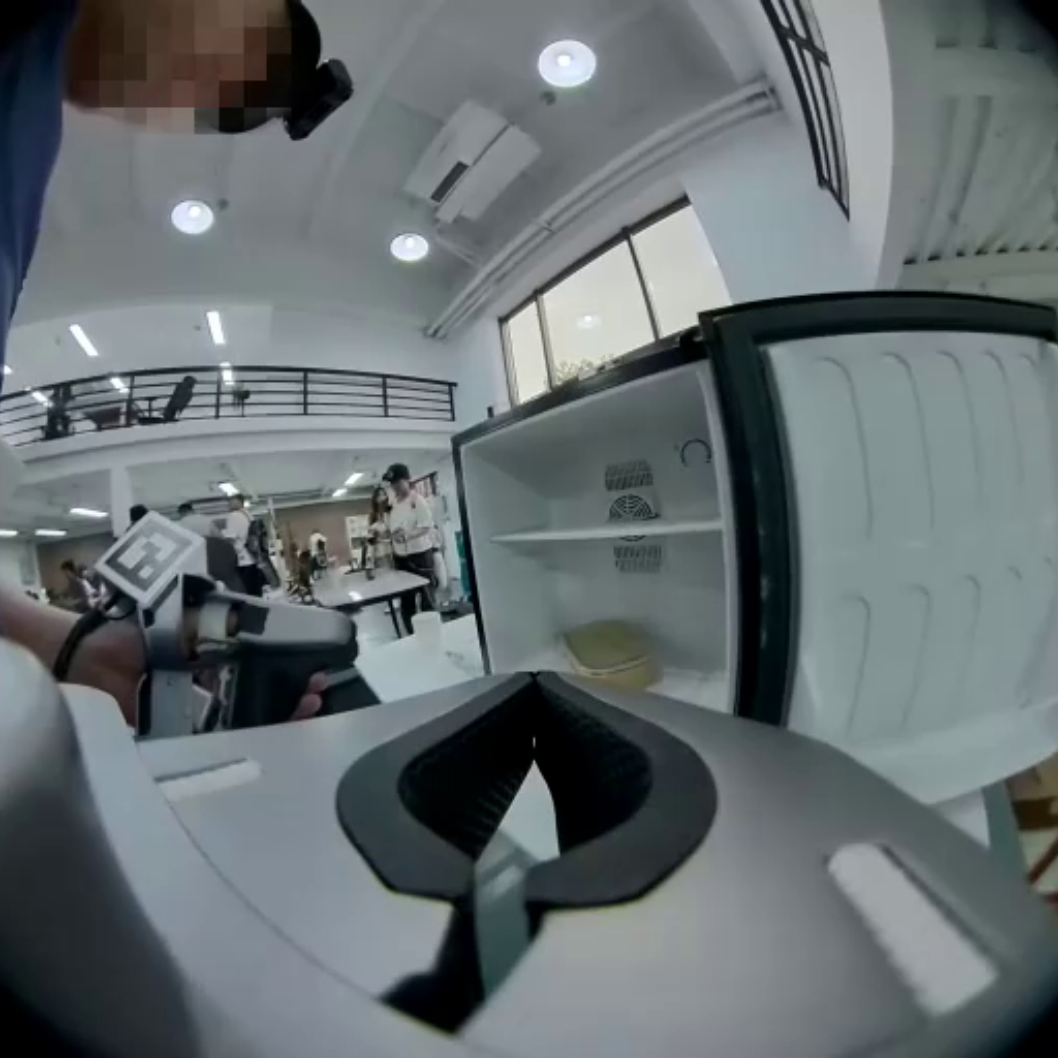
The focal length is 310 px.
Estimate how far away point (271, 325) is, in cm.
326.6
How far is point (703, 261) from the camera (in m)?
2.358
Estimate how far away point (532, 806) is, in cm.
29.1
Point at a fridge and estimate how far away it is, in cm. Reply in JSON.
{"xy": [625, 486], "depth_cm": 52.1}
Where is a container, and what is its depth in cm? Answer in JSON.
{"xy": [612, 654], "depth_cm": 44.0}
